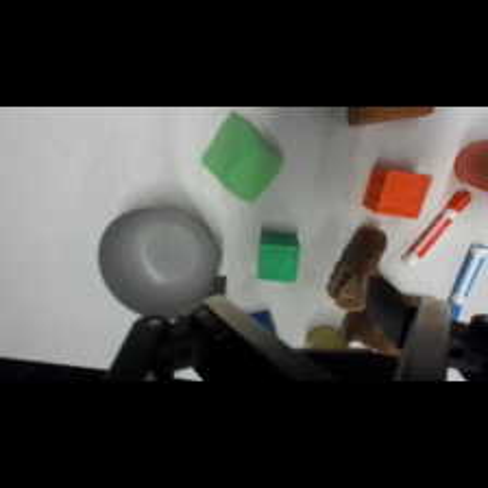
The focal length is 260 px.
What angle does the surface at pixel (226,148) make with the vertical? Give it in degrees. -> 51
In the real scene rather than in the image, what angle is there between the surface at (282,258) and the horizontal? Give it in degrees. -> 1
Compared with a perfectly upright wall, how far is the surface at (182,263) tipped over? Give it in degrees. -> 89
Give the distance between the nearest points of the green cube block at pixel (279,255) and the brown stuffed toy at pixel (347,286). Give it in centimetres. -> 6
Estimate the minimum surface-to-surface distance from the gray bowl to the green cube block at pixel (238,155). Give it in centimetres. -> 8
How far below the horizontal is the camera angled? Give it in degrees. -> 71
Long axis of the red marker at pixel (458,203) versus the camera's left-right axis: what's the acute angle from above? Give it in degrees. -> 60
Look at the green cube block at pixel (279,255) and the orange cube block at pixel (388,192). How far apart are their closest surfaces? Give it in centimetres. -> 10
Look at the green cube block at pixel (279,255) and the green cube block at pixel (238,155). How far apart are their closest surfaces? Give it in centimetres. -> 5
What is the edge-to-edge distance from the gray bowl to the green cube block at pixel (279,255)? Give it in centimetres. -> 6
